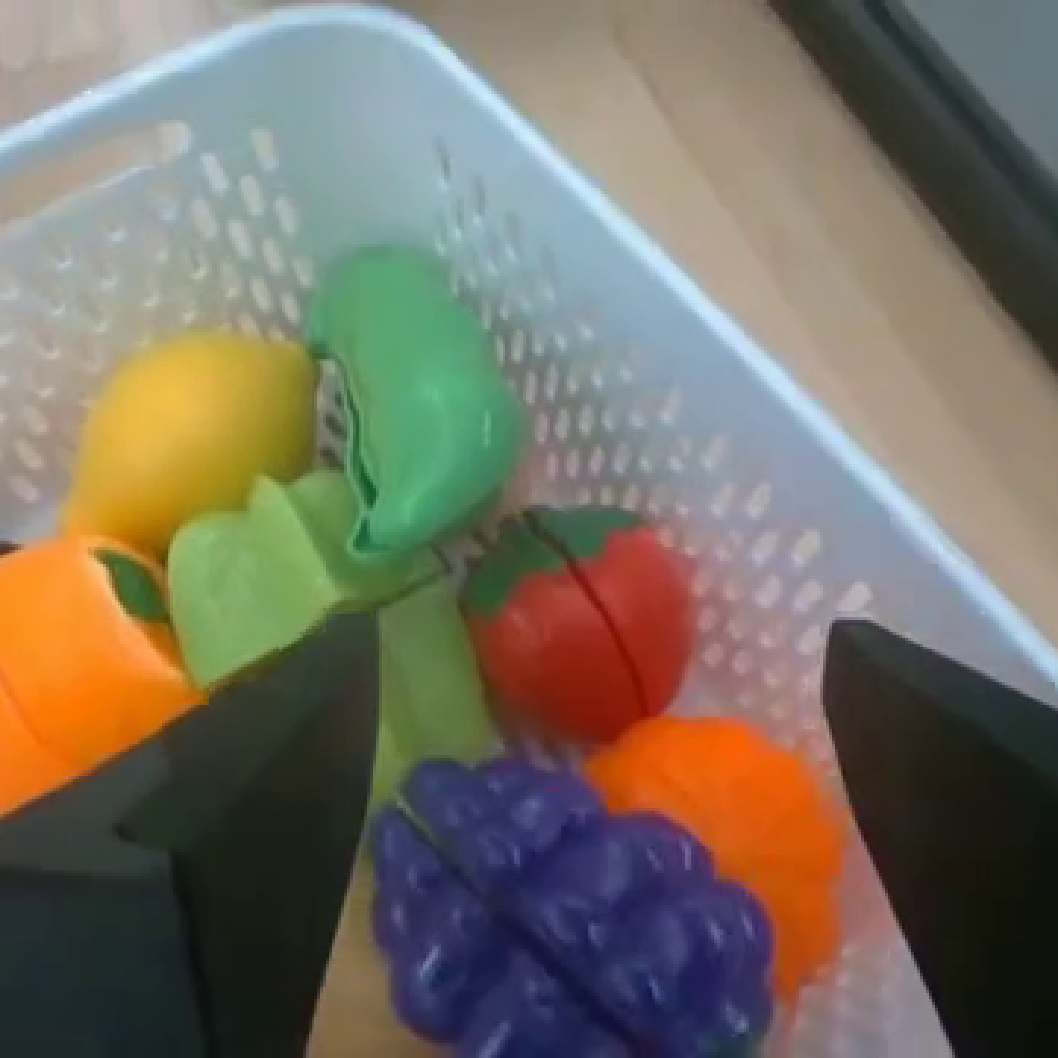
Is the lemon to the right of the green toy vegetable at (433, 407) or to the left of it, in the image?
left

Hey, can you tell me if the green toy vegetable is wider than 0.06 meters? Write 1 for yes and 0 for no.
0

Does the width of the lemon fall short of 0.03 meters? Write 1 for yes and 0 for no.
0

